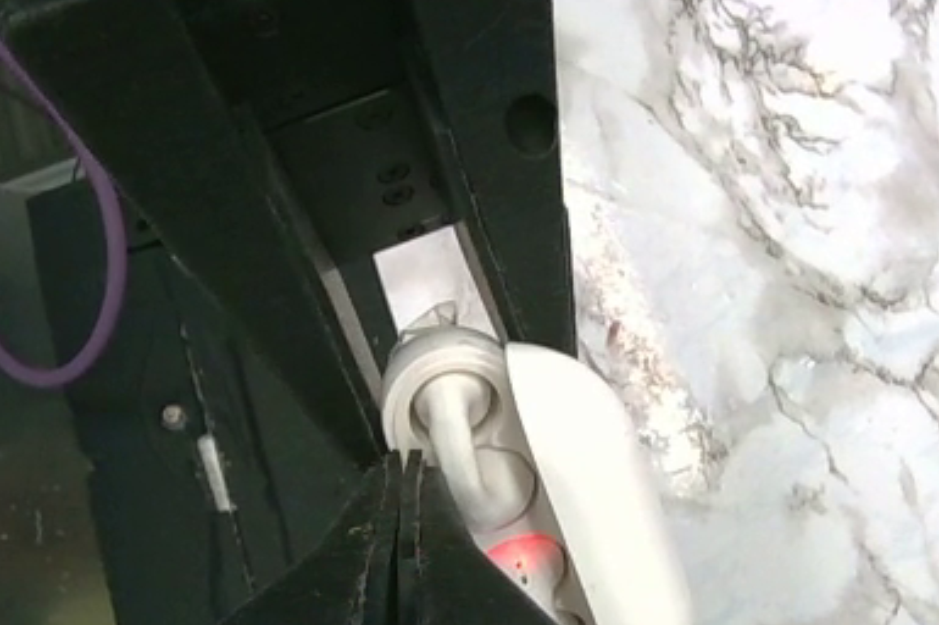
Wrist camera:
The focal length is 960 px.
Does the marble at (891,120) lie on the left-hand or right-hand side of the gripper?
right

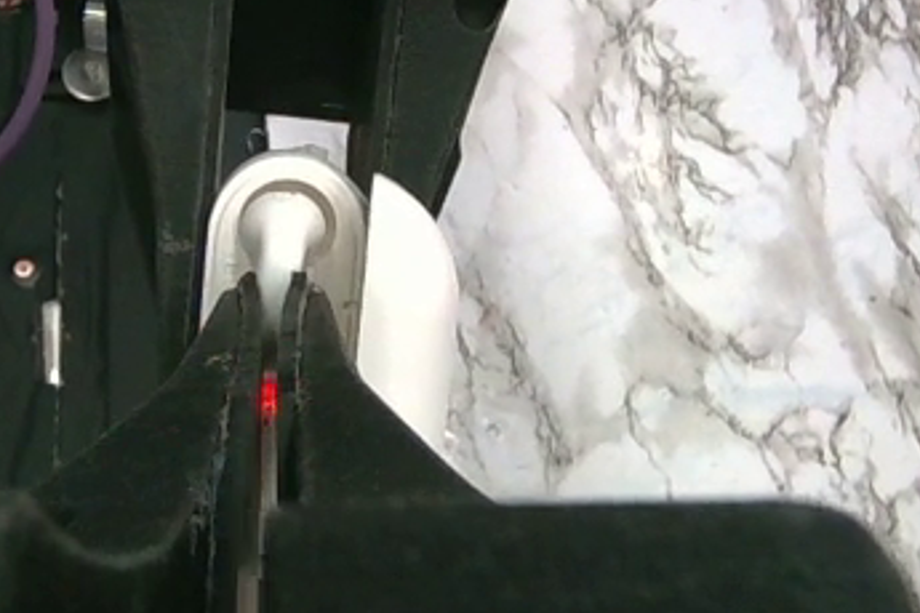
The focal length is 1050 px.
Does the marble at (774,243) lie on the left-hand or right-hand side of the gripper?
right

